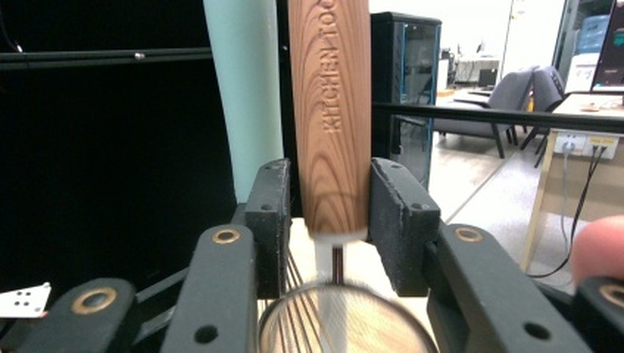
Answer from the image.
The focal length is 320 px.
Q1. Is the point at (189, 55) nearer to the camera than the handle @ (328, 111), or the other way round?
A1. the handle @ (328, 111)

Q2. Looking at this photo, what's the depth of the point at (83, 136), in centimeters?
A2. approx. 91.3 cm

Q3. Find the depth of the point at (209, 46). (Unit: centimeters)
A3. approx. 114.5 cm

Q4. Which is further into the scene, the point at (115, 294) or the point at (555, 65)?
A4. the point at (555, 65)

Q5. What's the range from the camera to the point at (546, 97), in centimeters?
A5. approx. 259.2 cm

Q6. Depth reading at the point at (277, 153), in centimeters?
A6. approx. 11.0 cm

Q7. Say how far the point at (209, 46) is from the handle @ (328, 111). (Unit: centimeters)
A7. approx. 120.1 cm

